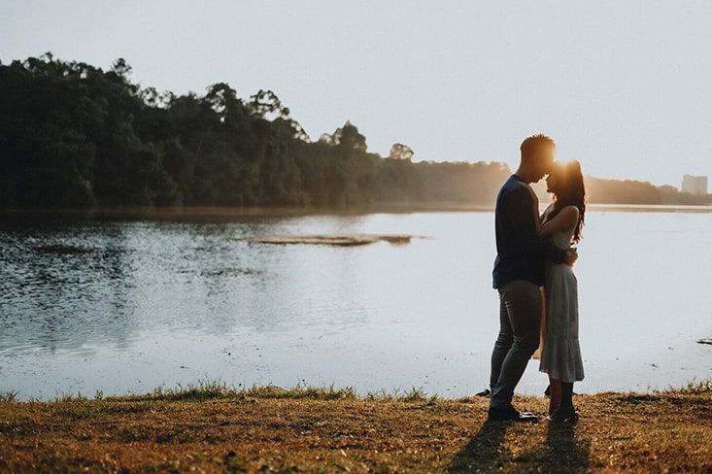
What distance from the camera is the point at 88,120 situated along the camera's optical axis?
223ft

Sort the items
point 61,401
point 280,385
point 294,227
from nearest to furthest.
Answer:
point 61,401 < point 280,385 < point 294,227

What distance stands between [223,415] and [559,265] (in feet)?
11.0

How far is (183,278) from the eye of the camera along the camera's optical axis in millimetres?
23540

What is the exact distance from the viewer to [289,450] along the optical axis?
16.3ft

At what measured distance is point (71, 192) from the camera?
6505 cm

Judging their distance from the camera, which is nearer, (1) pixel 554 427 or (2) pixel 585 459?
(2) pixel 585 459

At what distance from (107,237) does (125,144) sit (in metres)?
36.6

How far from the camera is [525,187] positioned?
559cm

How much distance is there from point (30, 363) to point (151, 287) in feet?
33.9

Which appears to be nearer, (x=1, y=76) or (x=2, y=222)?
(x=2, y=222)

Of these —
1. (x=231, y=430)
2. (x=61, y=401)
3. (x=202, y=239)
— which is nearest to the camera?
(x=231, y=430)

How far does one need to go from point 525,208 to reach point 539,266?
1.80ft

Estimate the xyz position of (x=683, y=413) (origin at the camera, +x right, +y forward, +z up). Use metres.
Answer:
(3.21, 6.64, -1.73)

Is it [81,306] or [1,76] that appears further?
[1,76]

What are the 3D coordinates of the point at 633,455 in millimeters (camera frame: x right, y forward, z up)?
(1967, 4794, -1544)

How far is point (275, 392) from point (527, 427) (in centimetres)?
350

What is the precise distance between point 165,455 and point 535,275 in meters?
3.20

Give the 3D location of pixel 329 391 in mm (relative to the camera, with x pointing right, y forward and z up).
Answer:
(-323, 8421, -1914)

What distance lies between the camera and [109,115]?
75.0 m

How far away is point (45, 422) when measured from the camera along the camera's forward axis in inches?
240

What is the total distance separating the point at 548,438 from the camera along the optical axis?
210 inches

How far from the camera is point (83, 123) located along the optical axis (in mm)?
67640
